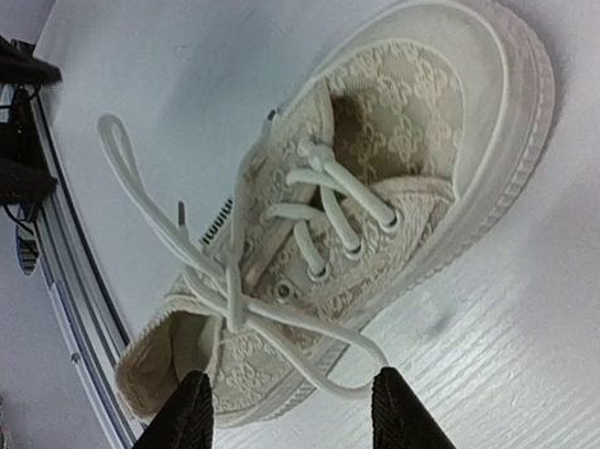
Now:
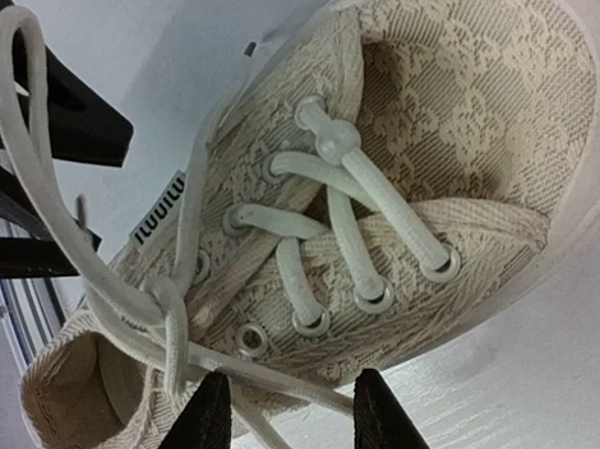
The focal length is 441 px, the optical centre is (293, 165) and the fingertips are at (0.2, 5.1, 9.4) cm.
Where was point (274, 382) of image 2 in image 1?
[300, 320]
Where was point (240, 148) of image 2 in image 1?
[266, 174]
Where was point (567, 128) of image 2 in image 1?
[450, 124]
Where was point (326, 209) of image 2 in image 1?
[320, 200]
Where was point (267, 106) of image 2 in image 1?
[280, 147]
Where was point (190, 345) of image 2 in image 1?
[243, 295]
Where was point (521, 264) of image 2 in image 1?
[440, 215]
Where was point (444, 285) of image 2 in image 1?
[395, 233]
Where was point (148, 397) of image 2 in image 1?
[216, 350]
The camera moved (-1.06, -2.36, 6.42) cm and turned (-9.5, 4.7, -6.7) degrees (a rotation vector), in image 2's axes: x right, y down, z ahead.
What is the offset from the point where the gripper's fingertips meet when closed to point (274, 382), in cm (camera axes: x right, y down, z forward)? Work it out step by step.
Same point in image 1: (300, 320)
Lens distortion: large, but it has little effect on this depth
Without the rotation = (300, 320) rotated by (9.5, -4.7, 6.7) degrees = (251, 240)
Disparity in y = 240 − 382 = -142 px
Pixels from centre = 240 − 165 = 75 px
Depth = (focal length × move down − pixels from centre × move ahead) ÷ disparity = (441 × (-2.36) − 75 × 6.42) ÷ (-142) = (-1040.76 − 481.5) ÷ (-142) = -1522.26 ÷ (-142) = 10.7 cm
Right of the camera ≈ -0.5 cm
Down from the camera ≈ 5.7 cm
From the fingertips = (right, down, depth) − fingertips = (-0.5, 5.7, 10.7) − (0.2, 5.1, 9.4) = (-0.7, 0.6, 1.3) cm
Between the fingers? maybe
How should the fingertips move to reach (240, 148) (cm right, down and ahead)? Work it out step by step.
Same point in image 1: (266, 174)
Lens distortion: small
Without the rotation = (266, 174) rotated by (9.5, -4.7, 6.7) degrees = (232, 95)
Disparity in y = 95 − 148 = -53 px
Pixels from centre = 95 − 165 = -70 px
Depth = (focal length × move down − pixels from centre × move ahead) ÷ disparity = (441 × (-2.36) − (-70) × 6.42) ÷ (-53) = (-1040.76 − (-449.4)) ÷ (-53) = -591.36 ÷ (-53) = 11.2 cm
Right of the camera = (x − centre x) × depth ÷ focal length = (240 − 293) × 11.2 ÷ 441 = -1.3 cm
Down from the camera = (y − centre y) × depth ÷ focal length = (148 − 165) × 11.2 ÷ 441 = -0.4 cm
From the fingertips = (right, down, depth) − fingertips = (-1.3, -0.4, 11.2) − (0.2, 5.1, 9.4) = (-1.5, -5.5, 1.8) cm
Between the fingers? no
